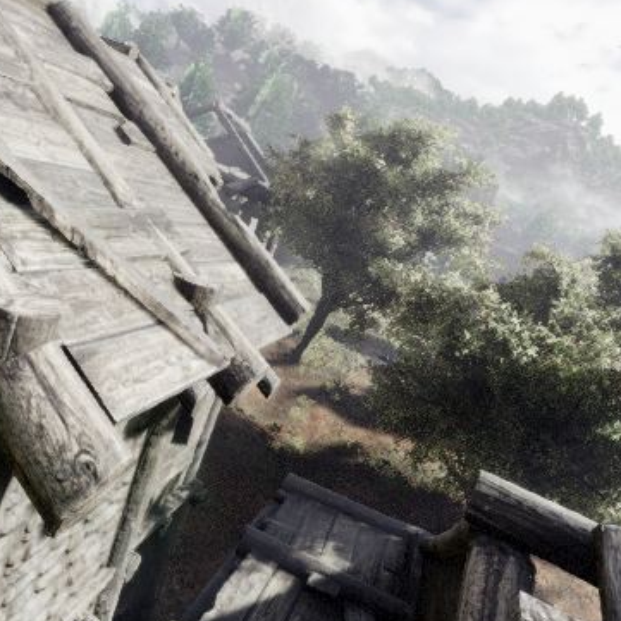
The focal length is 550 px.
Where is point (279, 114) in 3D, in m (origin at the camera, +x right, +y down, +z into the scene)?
(-3.26, -19.04, 52.54)

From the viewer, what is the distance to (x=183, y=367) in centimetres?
445

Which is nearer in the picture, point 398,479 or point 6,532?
point 6,532

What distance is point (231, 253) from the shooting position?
7.38m

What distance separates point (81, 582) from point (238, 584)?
236 centimetres

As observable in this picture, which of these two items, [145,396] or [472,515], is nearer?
[145,396]

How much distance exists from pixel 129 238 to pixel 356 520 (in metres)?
6.78

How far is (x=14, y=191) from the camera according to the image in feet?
13.2

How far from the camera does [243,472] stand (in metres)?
14.6

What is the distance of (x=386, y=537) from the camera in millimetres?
9500

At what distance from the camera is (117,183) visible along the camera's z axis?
5.55m

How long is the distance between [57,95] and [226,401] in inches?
152

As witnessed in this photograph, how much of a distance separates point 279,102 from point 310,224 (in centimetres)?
3184

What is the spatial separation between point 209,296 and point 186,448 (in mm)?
2768

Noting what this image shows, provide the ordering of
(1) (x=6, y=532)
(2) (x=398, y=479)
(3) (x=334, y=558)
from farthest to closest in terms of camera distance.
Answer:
(2) (x=398, y=479) → (3) (x=334, y=558) → (1) (x=6, y=532)

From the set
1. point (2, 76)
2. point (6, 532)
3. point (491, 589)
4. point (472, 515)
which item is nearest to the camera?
point (6, 532)

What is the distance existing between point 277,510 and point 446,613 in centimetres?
437

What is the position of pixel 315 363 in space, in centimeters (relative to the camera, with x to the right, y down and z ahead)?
(3, 198, 2131)

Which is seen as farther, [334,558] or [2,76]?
[334,558]

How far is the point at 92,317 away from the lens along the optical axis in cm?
383

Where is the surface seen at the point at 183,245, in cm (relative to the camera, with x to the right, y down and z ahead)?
(-141, -72, 580)

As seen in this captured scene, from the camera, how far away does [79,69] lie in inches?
269

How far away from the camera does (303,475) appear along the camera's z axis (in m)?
15.5
